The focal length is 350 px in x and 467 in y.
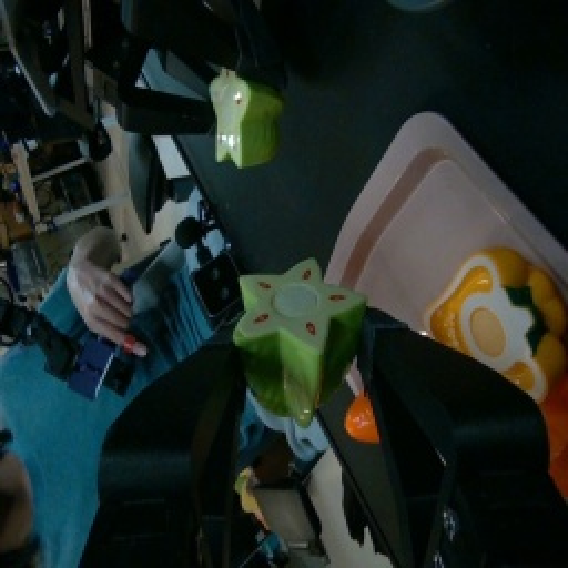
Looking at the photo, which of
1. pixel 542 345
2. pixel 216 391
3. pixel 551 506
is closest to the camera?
pixel 551 506

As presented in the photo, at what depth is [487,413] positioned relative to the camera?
0.240ft

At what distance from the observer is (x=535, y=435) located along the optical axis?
0.235ft

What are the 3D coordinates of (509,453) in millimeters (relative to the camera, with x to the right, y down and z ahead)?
(46, 26, 71)

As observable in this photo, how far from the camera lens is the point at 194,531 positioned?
7.3 cm

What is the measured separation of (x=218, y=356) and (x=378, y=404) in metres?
0.056

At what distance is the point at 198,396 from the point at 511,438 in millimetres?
70

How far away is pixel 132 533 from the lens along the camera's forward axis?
68 millimetres

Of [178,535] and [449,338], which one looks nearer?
[178,535]

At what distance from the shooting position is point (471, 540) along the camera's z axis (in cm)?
6.7

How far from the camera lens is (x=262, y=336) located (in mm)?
109

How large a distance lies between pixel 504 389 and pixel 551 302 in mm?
68

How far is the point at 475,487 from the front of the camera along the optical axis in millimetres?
70

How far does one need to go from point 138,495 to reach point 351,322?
7.3cm

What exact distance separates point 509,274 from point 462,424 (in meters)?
0.075

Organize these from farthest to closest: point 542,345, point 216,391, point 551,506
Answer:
point 542,345 → point 216,391 → point 551,506

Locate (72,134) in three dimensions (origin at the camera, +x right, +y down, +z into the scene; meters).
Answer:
(-0.401, -0.209, 0.647)

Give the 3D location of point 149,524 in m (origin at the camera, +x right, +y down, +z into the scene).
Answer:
(-0.027, 0.036, 0.069)

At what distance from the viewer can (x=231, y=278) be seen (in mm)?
346

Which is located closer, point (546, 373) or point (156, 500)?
point (156, 500)

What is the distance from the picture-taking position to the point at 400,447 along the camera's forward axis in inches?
4.30

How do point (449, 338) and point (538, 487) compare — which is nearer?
point (538, 487)
